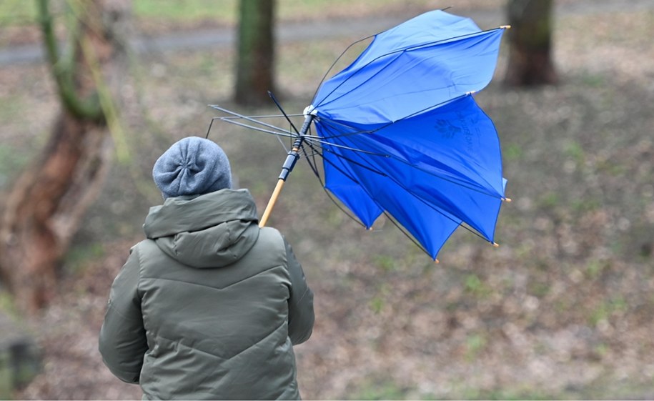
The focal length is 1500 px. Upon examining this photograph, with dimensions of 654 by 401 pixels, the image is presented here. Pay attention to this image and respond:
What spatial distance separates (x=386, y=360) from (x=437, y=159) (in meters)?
8.77

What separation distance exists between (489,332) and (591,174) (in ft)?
13.9

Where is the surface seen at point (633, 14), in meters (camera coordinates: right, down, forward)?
(6.82, -4.13, 33.37)

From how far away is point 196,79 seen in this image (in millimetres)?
29312

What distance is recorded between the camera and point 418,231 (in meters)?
7.14

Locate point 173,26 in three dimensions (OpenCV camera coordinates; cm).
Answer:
(-393, -444, 3837)

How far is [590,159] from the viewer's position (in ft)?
64.2

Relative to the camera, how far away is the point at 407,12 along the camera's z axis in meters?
40.6

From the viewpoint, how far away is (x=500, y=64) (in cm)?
2797

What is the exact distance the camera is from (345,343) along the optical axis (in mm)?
15625

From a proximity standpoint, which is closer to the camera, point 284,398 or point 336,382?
point 284,398

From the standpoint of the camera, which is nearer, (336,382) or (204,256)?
(204,256)

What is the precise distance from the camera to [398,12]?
40625 millimetres

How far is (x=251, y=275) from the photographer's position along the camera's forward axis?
16.1 ft

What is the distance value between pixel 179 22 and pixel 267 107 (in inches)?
648

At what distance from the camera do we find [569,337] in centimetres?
1516

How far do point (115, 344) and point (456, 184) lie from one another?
2.05 metres

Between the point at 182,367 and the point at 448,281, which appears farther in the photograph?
the point at 448,281

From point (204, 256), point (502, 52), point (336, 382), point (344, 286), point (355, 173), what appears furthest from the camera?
point (502, 52)

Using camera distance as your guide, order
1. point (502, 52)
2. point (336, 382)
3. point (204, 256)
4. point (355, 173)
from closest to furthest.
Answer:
1. point (204, 256)
2. point (355, 173)
3. point (336, 382)
4. point (502, 52)

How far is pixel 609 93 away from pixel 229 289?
18.1m

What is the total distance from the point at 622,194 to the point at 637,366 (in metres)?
4.63

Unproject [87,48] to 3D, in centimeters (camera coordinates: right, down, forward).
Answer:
(-281, -178, 1761)
